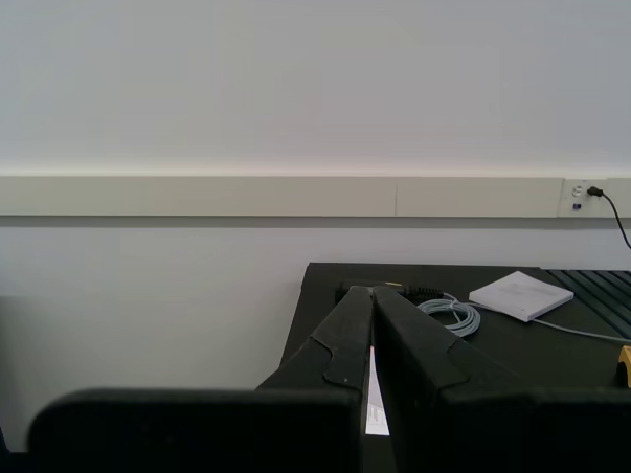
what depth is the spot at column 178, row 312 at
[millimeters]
Close to 1235 millimeters.
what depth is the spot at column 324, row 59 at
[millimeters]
Close to 1016 millimeters.
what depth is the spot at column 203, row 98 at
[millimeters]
Close to 1058 millimeters.
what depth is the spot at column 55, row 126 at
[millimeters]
Close to 1099 millimeters.
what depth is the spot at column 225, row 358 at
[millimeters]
Close to 1275 millimeters.
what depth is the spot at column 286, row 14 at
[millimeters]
Close to 991 millimeters.
